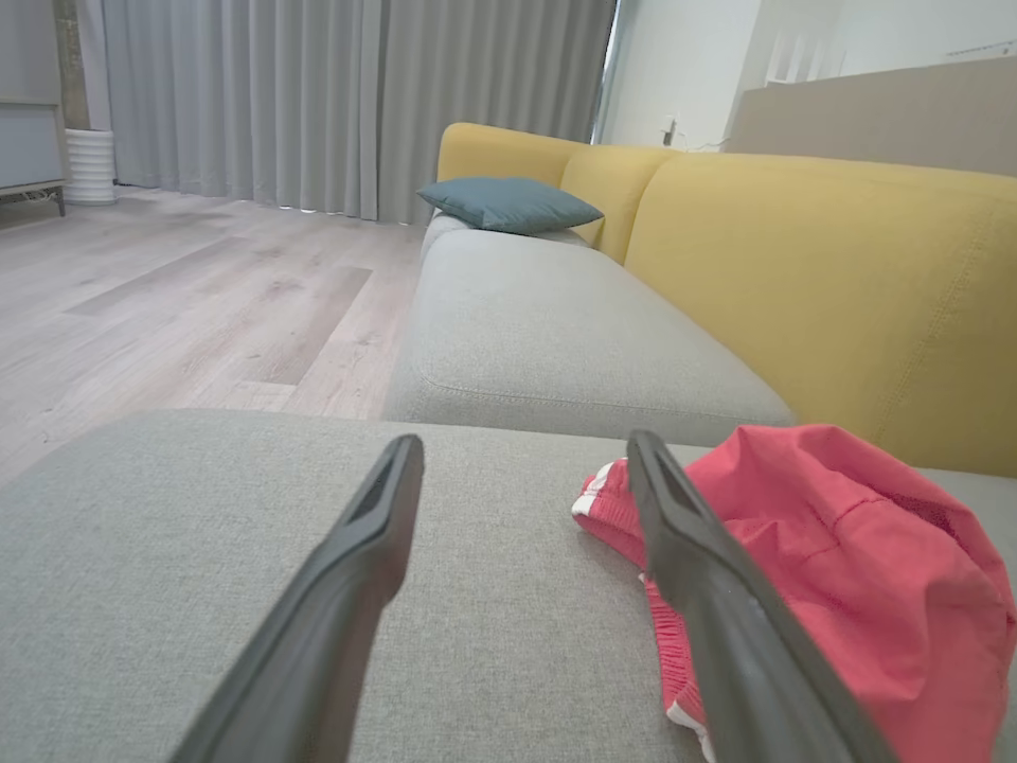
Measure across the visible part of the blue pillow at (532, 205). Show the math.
Actual size ≈ 54.0 cm
Edge pixels: (433, 205), (591, 205)
Size in pixels = 591 - 433 = 158 px
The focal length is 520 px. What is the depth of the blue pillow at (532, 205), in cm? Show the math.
Distance = focal length · actual size / size in pixels = 520 · 54.0 / 158 = 177.7 cm
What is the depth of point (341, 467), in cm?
37.3
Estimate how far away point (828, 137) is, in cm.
124.3
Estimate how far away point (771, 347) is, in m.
0.856
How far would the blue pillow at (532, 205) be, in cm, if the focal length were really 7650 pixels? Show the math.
Distance = focal length · actual size / size in pixels = 7650 · 54.0 / 158 = 2614.6 cm
